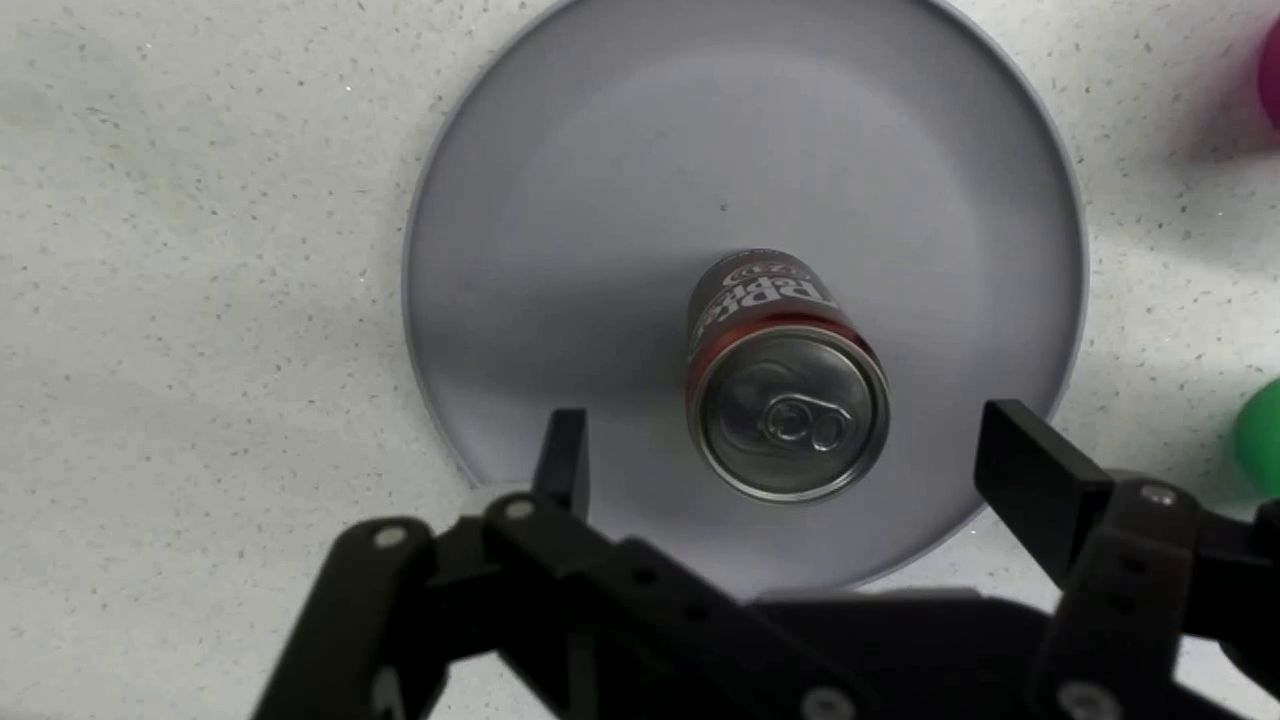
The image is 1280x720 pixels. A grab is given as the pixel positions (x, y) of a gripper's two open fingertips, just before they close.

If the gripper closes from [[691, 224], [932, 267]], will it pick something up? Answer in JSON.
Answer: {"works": false, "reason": "slips"}

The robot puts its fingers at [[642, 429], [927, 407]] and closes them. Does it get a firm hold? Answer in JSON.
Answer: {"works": true}

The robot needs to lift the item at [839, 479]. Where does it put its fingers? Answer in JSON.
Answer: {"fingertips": [[659, 411], [904, 344]]}

